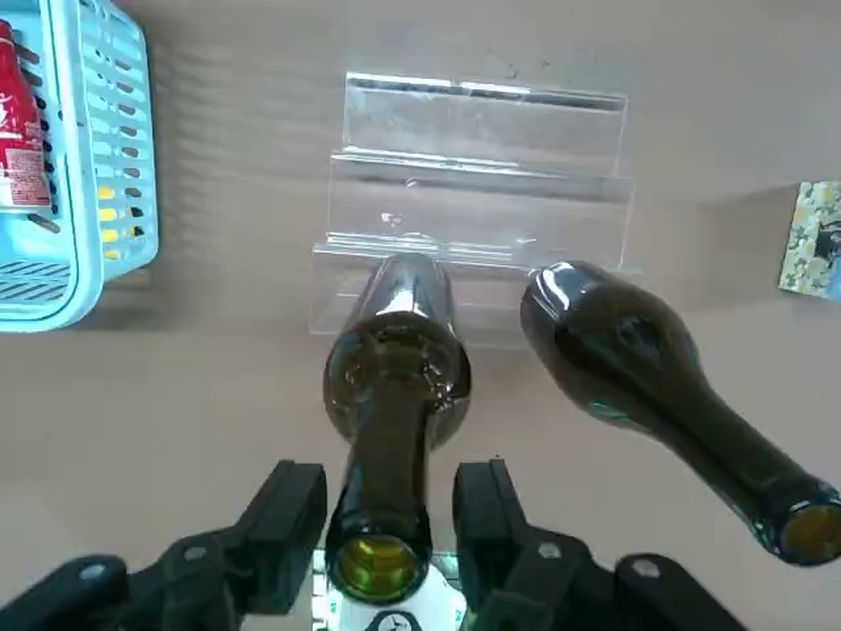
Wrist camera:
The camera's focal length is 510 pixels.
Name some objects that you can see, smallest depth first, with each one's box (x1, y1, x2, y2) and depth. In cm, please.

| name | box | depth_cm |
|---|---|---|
| dark green glass bottle | [520, 262, 841, 565] | 28.4 |
| light blue plastic basket | [0, 0, 158, 333] | 41.2 |
| floral patterned box | [779, 181, 841, 301] | 54.1 |
| clear acrylic rack | [310, 72, 635, 348] | 55.7 |

